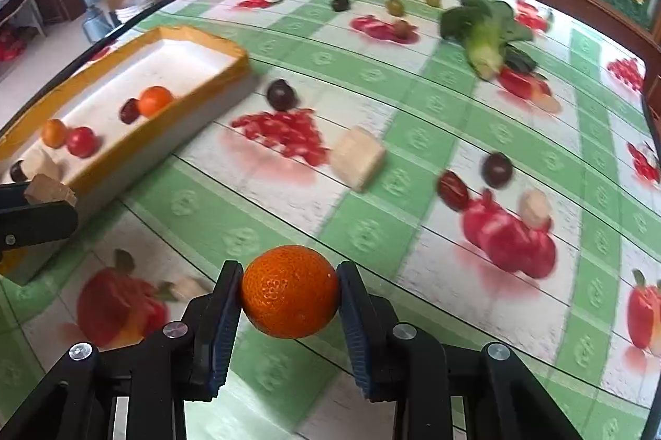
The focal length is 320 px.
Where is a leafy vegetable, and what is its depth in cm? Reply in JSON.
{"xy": [481, 24], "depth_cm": 27.0}
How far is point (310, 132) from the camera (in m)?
0.259
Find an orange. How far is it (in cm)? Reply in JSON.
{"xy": [289, 286], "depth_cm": 10.0}
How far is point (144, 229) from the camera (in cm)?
22.3
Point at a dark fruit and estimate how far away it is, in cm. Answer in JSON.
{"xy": [496, 169], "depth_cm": 20.2}
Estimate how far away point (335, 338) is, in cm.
16.9
